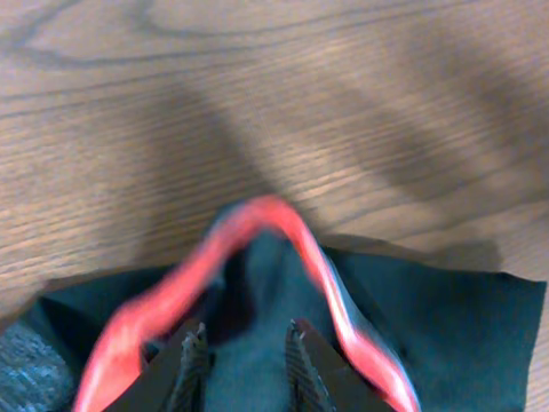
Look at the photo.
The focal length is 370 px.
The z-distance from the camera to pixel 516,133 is 324 millimeters.
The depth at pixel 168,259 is 255 millimeters.
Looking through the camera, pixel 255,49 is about 288 millimeters away.
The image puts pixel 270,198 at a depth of 276 millimeters.
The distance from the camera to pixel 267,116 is 283 millimeters.
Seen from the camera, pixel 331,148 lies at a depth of 290 millimeters.
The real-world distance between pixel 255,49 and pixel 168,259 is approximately 172 millimeters.
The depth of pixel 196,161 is 268 millimeters.
